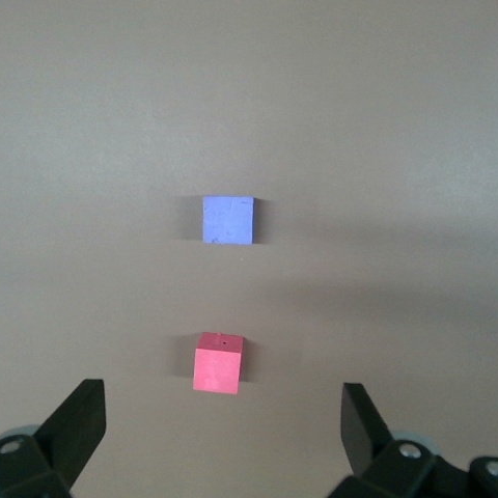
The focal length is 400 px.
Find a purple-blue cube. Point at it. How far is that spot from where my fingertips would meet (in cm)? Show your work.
Where the fingertips would meet: at (223, 405), depth ≈ 16.4 cm
Purple-blue cube: at (228, 215), depth ≈ 49.8 cm
Ahead = object depth - fingertip depth = 49.8 - 16.4 = 33.4 cm
Right of the fingertips ≈ -1.5 cm
Down from the fingertips ≈ -10.9 cm
Distance = √(ahead² + right² + down²) = √(33.4² + (-1.5)² + (-10.9)²) = 35.2 cm
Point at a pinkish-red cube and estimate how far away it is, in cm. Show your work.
Position in the image: (219, 350)
Opposite edges: (214, 392), (220, 334)
Apparent size = √((220 - 214)² + (392 - 334)²) = 58 px
True size ≈ 7.9 cm
Distance from the camera = focal length · true size / apparent size = 400 · 7.9 / 58 = 54.5 cm
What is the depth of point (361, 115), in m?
0.532
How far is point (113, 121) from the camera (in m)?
0.540
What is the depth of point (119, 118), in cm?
54.0
